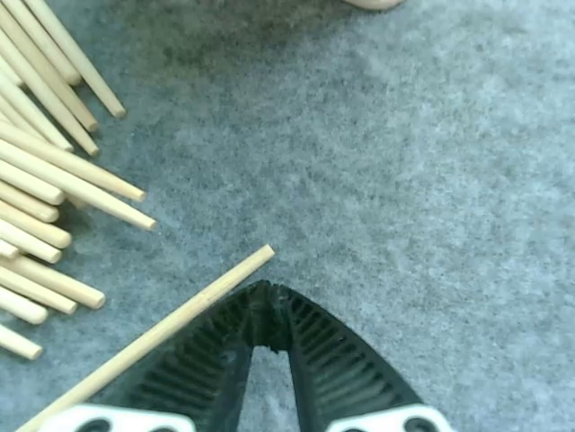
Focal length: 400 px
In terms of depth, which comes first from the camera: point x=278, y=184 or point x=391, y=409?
Point x=391, y=409 is the nearer one.

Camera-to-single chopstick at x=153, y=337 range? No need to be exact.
Maybe 13 cm.

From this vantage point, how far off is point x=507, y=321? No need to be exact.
It's roughly 14 cm from the lens.

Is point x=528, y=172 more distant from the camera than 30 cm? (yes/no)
No.

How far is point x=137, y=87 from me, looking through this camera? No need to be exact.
Roughly 15 cm from the viewpoint.

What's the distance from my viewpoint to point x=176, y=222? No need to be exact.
Maybe 14 cm.

